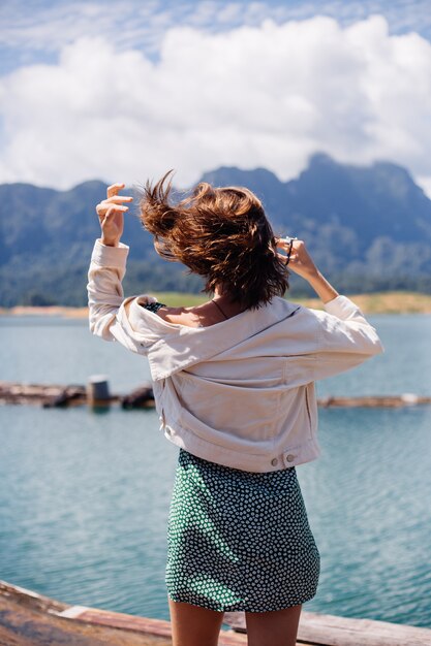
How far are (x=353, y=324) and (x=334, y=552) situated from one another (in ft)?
23.8

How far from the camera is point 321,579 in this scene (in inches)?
299

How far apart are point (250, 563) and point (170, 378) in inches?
19.9

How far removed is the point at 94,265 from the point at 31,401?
21734 millimetres

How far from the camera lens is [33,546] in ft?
29.1

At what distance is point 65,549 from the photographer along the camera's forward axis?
343 inches

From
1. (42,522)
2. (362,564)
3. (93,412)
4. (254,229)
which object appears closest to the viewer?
(254,229)

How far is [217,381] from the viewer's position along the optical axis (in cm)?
178

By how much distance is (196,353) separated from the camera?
5.82 ft

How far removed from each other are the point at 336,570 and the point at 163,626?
5.24 meters

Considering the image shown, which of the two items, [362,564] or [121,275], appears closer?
[121,275]

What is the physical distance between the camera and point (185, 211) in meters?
1.76

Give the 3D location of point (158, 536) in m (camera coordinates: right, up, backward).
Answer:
(-0.72, -2.71, -9.17)

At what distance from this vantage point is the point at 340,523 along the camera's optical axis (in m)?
9.66

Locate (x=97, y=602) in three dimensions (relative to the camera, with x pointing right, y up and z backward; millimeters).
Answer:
(-1171, -2779, -7172)

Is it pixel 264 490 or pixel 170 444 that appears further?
pixel 170 444

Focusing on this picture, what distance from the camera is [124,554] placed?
27.8ft

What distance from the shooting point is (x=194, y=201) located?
177 centimetres

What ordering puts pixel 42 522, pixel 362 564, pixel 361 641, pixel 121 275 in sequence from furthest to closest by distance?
pixel 42 522
pixel 362 564
pixel 361 641
pixel 121 275

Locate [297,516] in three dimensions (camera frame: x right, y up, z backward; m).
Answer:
(0.20, -0.48, -1.80)

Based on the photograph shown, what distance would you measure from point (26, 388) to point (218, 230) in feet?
77.4

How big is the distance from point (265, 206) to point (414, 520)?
8.73 meters

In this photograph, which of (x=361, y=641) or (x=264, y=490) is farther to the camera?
(x=361, y=641)
